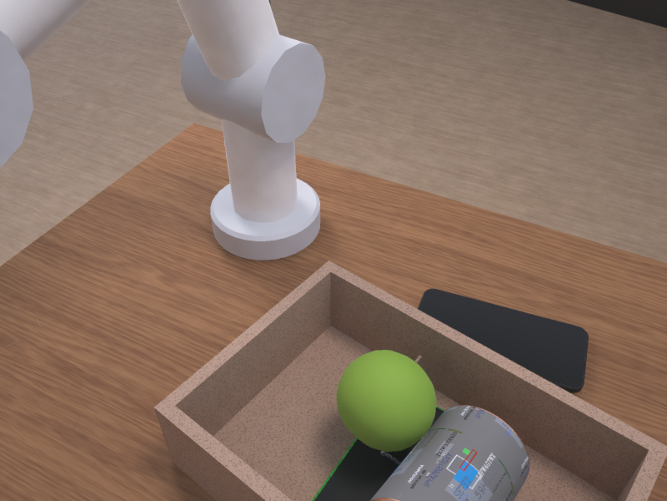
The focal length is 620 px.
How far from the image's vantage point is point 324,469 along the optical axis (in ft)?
1.59

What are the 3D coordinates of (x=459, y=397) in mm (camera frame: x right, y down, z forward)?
(108, 125, 525)

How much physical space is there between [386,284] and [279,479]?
23.8 centimetres

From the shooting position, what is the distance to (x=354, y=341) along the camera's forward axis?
1.911ft

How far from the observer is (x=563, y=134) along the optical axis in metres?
2.53

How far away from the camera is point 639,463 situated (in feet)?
1.42

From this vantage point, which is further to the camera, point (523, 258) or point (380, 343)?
point (523, 258)

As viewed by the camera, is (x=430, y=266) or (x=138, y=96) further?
(x=138, y=96)

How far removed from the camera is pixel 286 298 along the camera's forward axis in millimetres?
525

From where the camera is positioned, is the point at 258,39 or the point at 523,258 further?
the point at 523,258

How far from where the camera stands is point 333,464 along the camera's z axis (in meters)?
0.49

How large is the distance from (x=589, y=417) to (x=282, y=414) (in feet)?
0.79

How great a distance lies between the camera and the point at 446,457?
40.5cm

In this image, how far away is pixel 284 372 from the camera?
0.56 metres

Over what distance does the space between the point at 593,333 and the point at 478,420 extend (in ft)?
0.73

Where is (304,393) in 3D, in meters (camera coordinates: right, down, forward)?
(-0.025, 0.125, 0.538)

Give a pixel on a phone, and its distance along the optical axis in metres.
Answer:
(516,336), 0.580 metres

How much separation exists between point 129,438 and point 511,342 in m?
0.35
